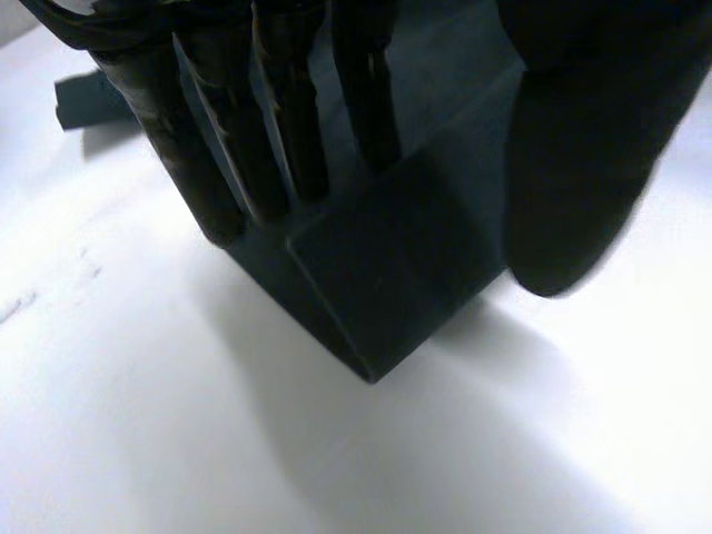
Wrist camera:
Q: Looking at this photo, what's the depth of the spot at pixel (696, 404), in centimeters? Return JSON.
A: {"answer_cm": 12.9}
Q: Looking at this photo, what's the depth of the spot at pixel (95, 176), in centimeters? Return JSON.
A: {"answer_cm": 28.9}
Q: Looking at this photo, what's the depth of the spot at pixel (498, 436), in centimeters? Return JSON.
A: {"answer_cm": 13.2}
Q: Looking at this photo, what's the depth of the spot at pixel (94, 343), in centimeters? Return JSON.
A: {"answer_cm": 19.5}
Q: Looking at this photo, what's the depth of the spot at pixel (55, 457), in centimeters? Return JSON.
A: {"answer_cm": 16.4}
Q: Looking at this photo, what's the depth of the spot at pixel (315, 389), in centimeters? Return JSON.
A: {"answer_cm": 15.3}
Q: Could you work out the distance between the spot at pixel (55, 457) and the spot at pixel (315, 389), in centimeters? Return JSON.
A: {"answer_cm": 10.5}
